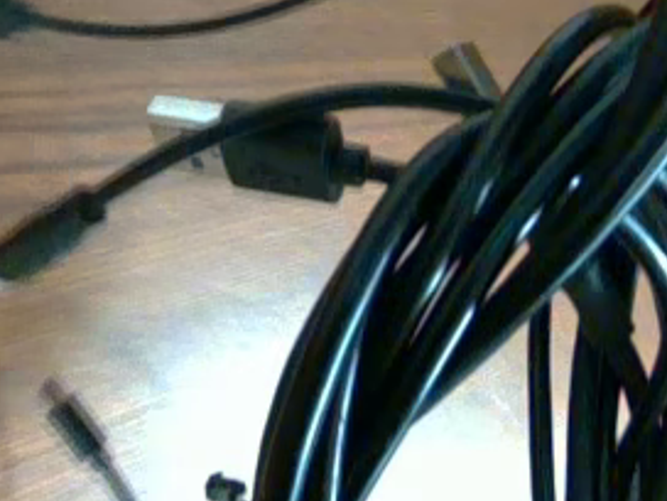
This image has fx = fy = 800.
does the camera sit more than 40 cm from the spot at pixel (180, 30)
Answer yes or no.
no
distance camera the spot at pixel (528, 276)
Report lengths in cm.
9.6 cm
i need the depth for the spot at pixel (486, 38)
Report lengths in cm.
37.9 cm
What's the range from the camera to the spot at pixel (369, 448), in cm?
9.6 cm
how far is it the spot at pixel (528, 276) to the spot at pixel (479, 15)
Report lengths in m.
0.304 m
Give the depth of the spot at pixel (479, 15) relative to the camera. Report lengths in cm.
37.6 cm
